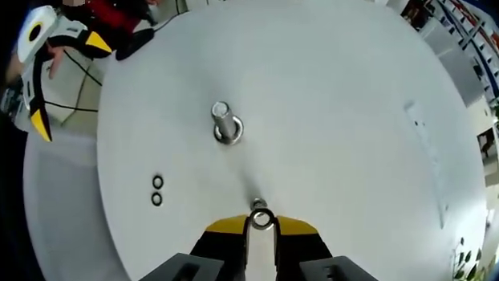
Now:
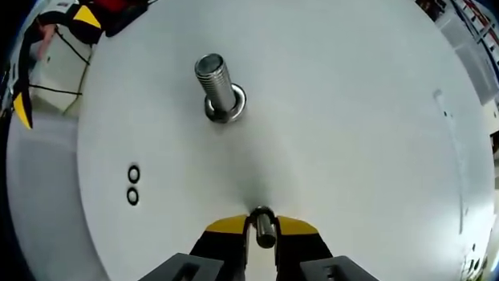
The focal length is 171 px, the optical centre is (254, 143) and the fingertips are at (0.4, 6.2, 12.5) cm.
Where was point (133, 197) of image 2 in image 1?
[157, 199]
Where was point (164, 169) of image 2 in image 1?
[183, 178]
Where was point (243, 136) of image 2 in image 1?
[242, 154]
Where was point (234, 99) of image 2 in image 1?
[235, 128]
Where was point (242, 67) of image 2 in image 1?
[241, 92]
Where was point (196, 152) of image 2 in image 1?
[207, 165]
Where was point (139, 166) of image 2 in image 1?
[163, 176]
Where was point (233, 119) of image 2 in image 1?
[234, 142]
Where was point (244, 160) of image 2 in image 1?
[243, 172]
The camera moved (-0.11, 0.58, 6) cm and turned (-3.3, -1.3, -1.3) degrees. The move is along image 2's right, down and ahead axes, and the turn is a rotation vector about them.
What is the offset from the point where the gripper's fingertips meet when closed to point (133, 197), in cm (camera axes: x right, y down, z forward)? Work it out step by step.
Match in image 1: (157, 199)
Lens distortion: too large to triangulate
Depth ~ 13.8 cm
Right of the camera ~ -12.6 cm
Down from the camera ~ 5.5 cm
Offset = (right, down, depth) - fingertips = (-12.6, 5.5, 13.8) - (0.4, 6.2, 12.5) = (-13.0, -0.7, 1.3) cm
Is that point where the fingertips would close? no
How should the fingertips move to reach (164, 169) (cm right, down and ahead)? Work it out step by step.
Match in image 1: (183, 178)
Lens distortion: too large to triangulate
Depth ~ 14.4 cm
Right of the camera ~ -8.5 cm
Down from the camera ~ 2.5 cm
Offset = (right, down, depth) - fingertips = (-8.5, 2.5, 14.4) - (0.4, 6.2, 12.5) = (-8.9, -3.7, 1.9) cm
Is that point where the fingertips would close? no
